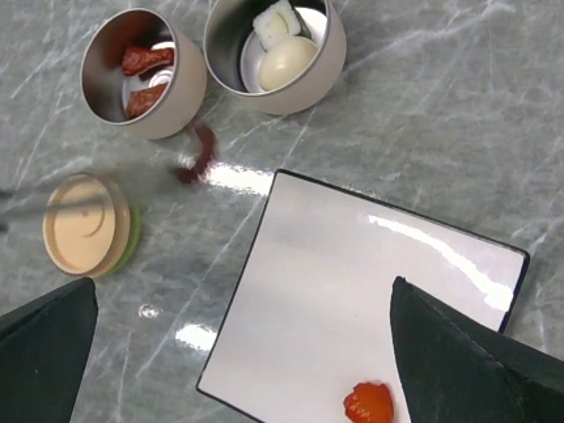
- max dimension of the white egg (mm): 55
- lens-to-round tan lid distance (mm): 543
- depth of the white egg (mm): 444
- depth to the white plate (mm): 442
